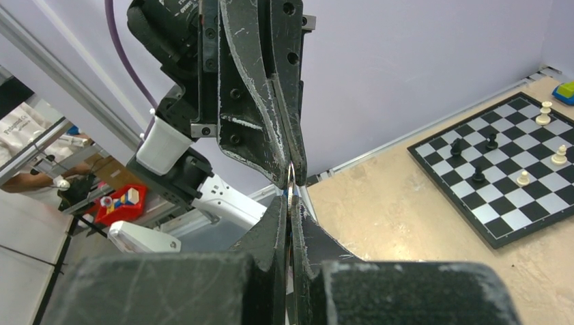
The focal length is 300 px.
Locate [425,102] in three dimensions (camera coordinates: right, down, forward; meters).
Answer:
(0.388, -0.167, 0.822)

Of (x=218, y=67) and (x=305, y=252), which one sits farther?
(x=218, y=67)

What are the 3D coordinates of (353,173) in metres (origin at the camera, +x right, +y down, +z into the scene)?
(0.183, 0.031, 0.818)

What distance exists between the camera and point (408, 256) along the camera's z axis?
61.3 centimetres

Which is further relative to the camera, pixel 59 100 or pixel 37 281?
pixel 37 281

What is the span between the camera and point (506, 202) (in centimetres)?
57.8

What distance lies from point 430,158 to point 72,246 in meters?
3.003

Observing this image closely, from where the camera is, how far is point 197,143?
779mm

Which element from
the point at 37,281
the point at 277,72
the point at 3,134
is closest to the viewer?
the point at 277,72

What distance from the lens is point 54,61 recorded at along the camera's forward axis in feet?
1.825

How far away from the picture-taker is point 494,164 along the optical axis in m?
0.640

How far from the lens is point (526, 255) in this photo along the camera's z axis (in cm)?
52.5

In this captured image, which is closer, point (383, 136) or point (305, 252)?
point (305, 252)

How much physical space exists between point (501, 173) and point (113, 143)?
0.888m

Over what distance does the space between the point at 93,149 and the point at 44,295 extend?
6.613ft

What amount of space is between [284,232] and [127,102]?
70.6 centimetres

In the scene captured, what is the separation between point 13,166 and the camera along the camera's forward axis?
88.8 centimetres

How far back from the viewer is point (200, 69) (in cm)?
19.6

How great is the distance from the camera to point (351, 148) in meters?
0.884

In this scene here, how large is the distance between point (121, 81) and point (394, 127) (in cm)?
71.0

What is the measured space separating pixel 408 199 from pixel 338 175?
0.682 ft

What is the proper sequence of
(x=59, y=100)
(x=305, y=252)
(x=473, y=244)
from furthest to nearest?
(x=59, y=100), (x=473, y=244), (x=305, y=252)

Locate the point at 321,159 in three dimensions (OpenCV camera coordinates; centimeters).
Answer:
(10.3, -0.9, 89.1)
